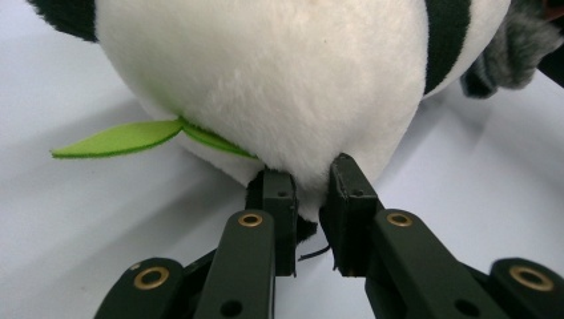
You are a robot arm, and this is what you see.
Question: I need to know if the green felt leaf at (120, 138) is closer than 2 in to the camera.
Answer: Nope.

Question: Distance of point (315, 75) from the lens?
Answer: 3.7 in.

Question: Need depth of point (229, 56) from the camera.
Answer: 3.5 in.

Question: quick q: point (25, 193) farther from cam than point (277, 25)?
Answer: Yep.

